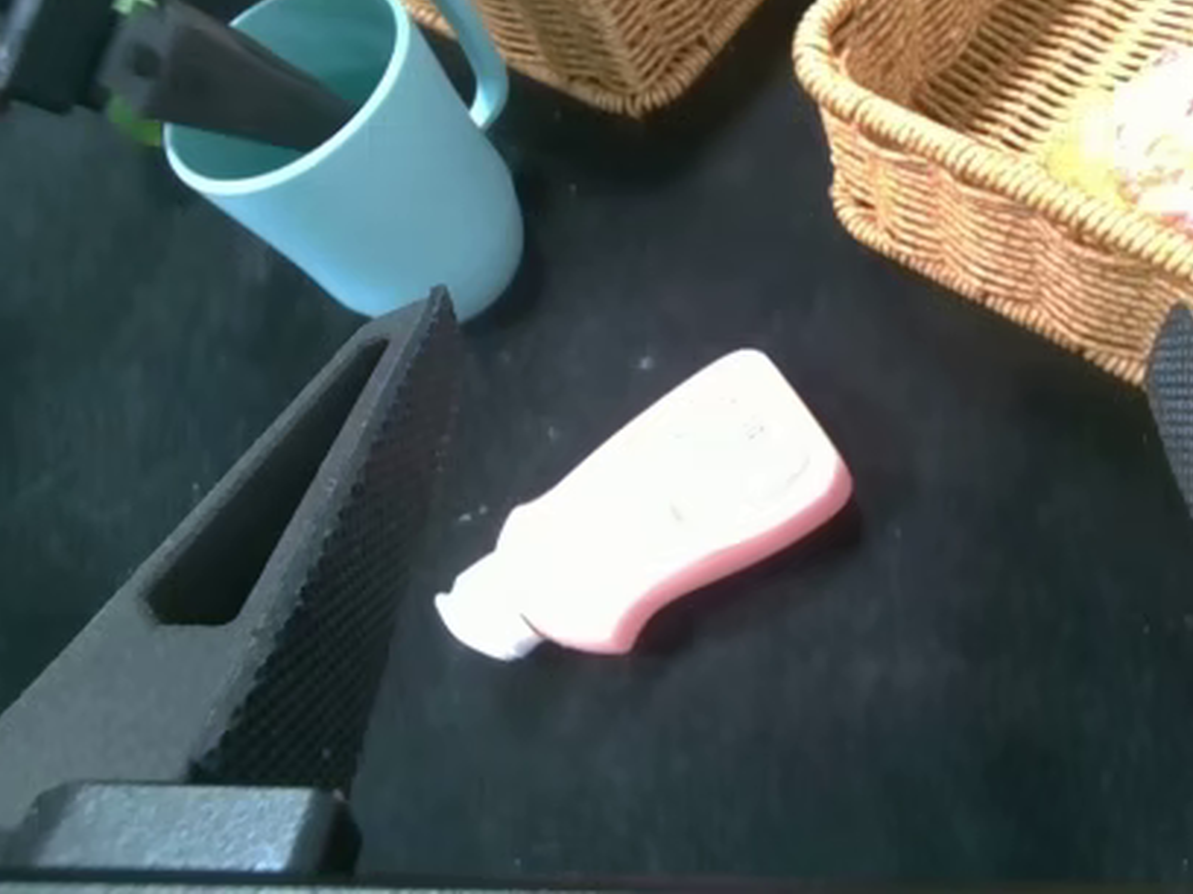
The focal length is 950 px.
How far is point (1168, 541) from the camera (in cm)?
24.0
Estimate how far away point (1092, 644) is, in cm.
23.4
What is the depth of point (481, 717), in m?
0.27
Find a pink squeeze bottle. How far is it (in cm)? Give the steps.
Position in the image: (711, 486)
Edge pixels: (478, 649), (809, 413)
Size in the image = √((809 - 478)² + (649 - 413)²) = 407 px
True size ≈ 11.1 cm
Depth = focal length · true size / size in the image = 950 · 11.1 / 407 = 25.9 cm
